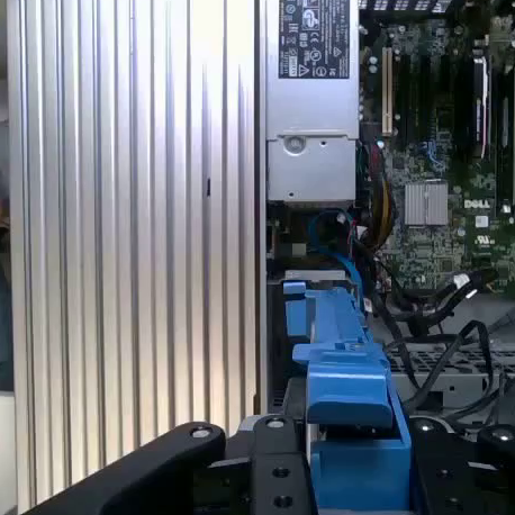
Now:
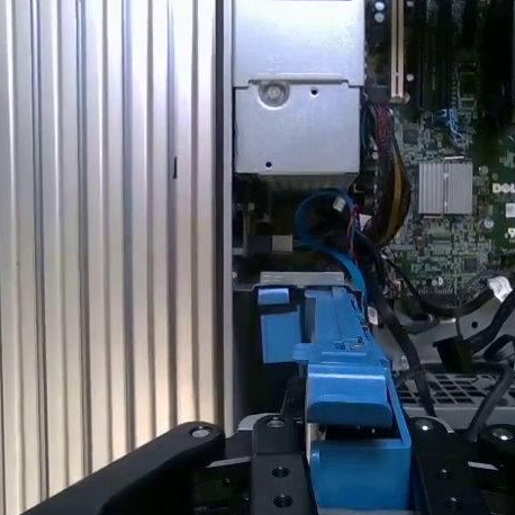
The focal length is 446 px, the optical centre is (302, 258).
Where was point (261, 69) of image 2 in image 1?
[286, 127]
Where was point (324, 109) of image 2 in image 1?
[330, 155]
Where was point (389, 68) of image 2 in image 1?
[381, 109]
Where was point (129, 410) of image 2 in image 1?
[172, 385]
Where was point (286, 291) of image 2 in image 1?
[303, 284]
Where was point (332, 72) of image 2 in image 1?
[336, 129]
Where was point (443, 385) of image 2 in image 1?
[424, 360]
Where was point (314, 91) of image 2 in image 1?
[323, 142]
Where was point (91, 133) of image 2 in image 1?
[142, 160]
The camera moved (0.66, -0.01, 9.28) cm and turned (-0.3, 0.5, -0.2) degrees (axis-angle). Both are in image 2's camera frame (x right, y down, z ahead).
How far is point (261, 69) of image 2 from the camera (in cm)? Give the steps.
In image 1: (286, 127)
Lens distortion: small
With the camera's turn undone = (286, 127) rotated by (0.3, -0.5, 0.2) degrees = (283, 124)
Disparity in y = 124 - 69 = 55 px
Pixels from centre = 124 - 258 = -134 px
Depth = (focal length · move down - pixels from centre · move ahead) / disparity = (446 · (-0.01) - (-134) · 9.28) / 55 = (-4.46 - (-1243.52)) / 55 = 1239.06 / 55 = 22.5 cm
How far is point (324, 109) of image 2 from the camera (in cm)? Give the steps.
In image 1: (330, 155)
Lens distortion: small
With the camera's turn undone = (330, 155) rotated by (0.3, -0.5, 0.2) degrees = (326, 153)
Disparity in y = 153 - 109 = 44 px
Pixels from centre = 153 - 258 = -105 px
Depth = (focal length · move down - pixels from centre · move ahead) / disparity = (446 · (-0.01) - (-105) · 9.28) / 44 = (-4.46 - (-974.4)) / 44 = 969.94 / 44 = 22.0 cm
